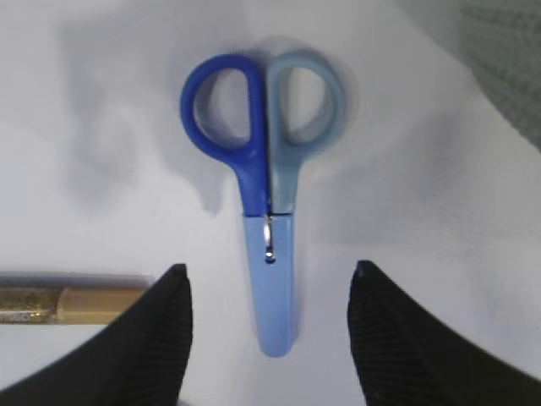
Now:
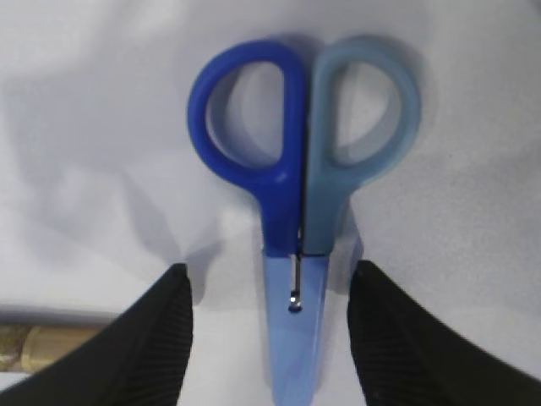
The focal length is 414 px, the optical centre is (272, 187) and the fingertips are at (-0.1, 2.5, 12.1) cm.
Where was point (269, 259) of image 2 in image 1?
[247, 219]
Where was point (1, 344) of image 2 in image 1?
[38, 300]
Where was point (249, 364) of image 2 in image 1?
[238, 316]
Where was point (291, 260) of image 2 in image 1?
[264, 221]
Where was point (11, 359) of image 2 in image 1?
[48, 312]
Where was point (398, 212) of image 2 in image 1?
[342, 180]
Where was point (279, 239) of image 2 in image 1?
[253, 202]
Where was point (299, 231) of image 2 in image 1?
[268, 195]
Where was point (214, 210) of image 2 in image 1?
[203, 183]
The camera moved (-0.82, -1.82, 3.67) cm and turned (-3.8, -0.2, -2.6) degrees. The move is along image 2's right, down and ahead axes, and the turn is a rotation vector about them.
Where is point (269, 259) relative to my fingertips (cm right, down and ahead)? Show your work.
Same point in image 1: (247, 219)
Lens distortion: small
Corrected for the turn = (247, 219) rotated by (3.8, 0.2, 2.6) degrees = (248, 190)
Parallax in y = 190 - 259 = -69 px
Pixels from centre = 190 - 187 = 3 px
Depth = (focal length * move down - pixels from centre * move ahead) / parallax = (414 * (-1.82) - 3 * 3.67) / (-69) = (-753.48 - 11.01) / (-69) = -764.49 / (-69) = 11.1 cm
Right of the camera = (x - centre x) * depth / focal length = (269 - 272) * 11.1 / 414 = -0.1 cm
Down from the camera = (y - centre y) * depth / focal length = (259 - 187) * 11.1 / 414 = 1.9 cm
From the fingertips = (right, down, depth) - fingertips = (-0.1, 1.9, 11.1) - (-0.1, 2.5, 12.1) = (0.0, -0.6, -1.0) cm
Would the fingertips close on that exact spot? yes
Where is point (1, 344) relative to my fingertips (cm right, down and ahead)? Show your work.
Same point in image 1: (38, 300)
Lens distortion: small
Corrected for the turn = (38, 300) rotated by (3.8, 0.2, 2.6) degrees = (39, 260)
Parallax in y = 260 - 344 = -84 px
Pixels from centre = 260 - 187 = 73 px
Depth = (focal length * move down - pixels from centre * move ahead) / parallax = (414 * (-1.82) - 73 * 3.67) / (-84) = (-753.48 - 267.91) / (-84) = -1021.39 / (-84) = 12.2 cm
Right of the camera = (x - centre x) * depth / focal length = (1 - 272) * 12.2 / 414 = -8.0 cm
Down from the camera = (y - centre y) * depth / focal length = (344 - 187) * 12.2 / 414 = 4.6 cm
From the fingertips = (right, down, depth) - fingertips = (-8.0, 4.6, 12.2) - (-0.1, 2.5, 12.1) = (-7.9, 2.1, 0.1) cm
Would the fingertips close on that exact spot? no
